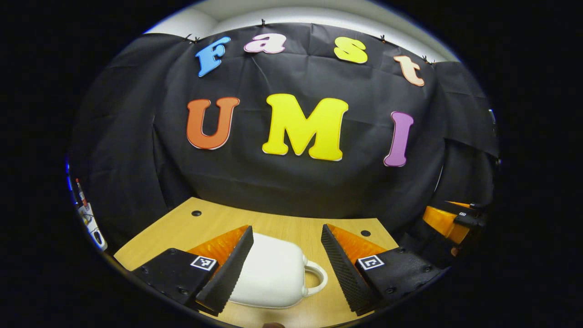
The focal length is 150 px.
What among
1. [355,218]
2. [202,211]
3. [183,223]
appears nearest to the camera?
[183,223]

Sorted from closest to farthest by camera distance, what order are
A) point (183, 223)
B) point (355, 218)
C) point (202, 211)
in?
point (183, 223) < point (202, 211) < point (355, 218)

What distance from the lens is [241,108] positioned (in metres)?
0.55

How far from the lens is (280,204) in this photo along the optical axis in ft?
2.15

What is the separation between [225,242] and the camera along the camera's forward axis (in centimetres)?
9.6

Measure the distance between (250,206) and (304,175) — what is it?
31.7 centimetres

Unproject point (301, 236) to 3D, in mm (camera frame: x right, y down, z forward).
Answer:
(42, 322, 513)

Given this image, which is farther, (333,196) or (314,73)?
(333,196)

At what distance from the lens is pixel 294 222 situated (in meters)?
0.61

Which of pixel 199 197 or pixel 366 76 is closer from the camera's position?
pixel 366 76

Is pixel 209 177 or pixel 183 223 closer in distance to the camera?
pixel 183 223

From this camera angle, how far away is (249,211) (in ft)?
2.11

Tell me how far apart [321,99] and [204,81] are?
0.59 meters

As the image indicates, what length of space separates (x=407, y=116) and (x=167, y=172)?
4.398 feet

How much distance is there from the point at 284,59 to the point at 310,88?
8.40 inches

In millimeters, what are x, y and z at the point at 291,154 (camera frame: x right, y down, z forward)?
(3, -53, 591)

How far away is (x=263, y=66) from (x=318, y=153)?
0.52m

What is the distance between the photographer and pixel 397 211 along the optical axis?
0.65 meters

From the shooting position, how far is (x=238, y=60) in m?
0.49

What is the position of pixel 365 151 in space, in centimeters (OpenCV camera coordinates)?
(32.5, -7.0, 57.1)

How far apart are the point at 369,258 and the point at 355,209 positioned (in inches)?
27.13

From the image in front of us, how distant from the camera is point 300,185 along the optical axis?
627 mm

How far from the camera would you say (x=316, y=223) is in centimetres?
60.2
